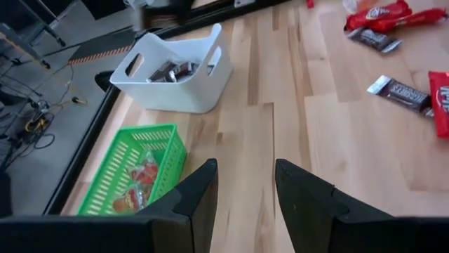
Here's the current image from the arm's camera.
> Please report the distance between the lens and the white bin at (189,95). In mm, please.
roughly 345 millimeters
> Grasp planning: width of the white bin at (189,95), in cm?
roughly 21.7 centimeters
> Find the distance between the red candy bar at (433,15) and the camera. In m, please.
roughly 0.306 meters
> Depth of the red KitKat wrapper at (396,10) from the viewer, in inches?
roughly 13.1 inches
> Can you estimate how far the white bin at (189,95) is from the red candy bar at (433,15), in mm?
roughly 355 millimeters
